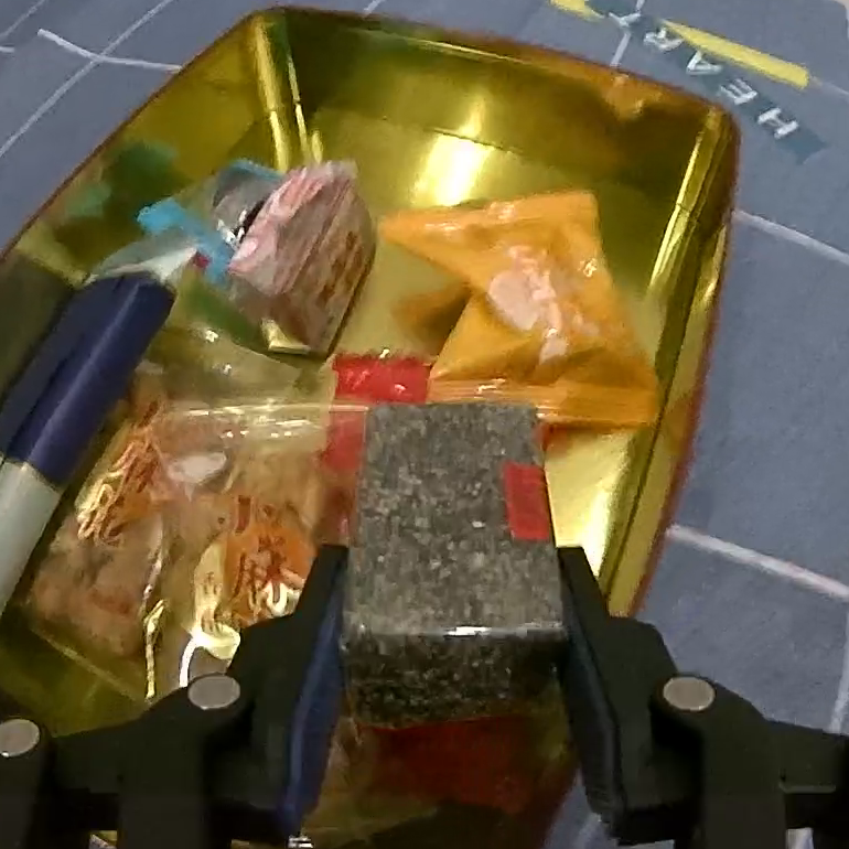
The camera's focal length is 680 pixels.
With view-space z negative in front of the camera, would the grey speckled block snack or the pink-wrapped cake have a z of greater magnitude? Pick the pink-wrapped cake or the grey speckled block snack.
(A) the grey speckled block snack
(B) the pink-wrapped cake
B
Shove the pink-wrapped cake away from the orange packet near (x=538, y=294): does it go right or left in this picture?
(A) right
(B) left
B
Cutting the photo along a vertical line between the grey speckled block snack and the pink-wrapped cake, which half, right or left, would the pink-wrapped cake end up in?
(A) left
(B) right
A
